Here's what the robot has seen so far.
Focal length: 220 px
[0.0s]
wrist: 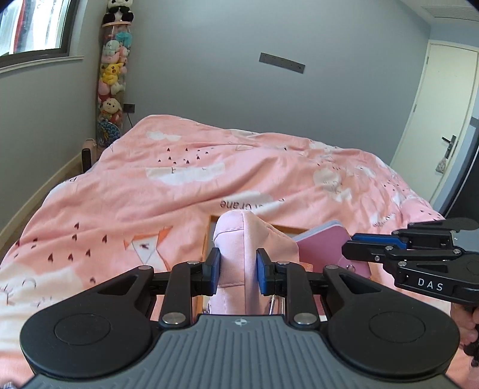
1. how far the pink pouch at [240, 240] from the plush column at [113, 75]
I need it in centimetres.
About 193 cm, straight-line.
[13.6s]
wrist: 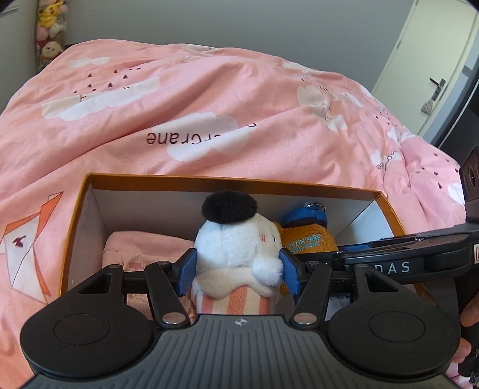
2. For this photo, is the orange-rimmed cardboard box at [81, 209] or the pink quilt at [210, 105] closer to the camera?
The orange-rimmed cardboard box, it seems.
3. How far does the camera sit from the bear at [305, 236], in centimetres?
The depth is 19 cm.
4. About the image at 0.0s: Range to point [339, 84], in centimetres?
178 cm.
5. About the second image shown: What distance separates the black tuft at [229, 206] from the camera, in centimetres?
The black tuft at [229, 206] sits about 14 cm away.
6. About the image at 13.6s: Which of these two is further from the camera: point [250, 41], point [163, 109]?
Point [250, 41] is deeper.
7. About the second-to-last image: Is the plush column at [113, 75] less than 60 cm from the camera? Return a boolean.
false
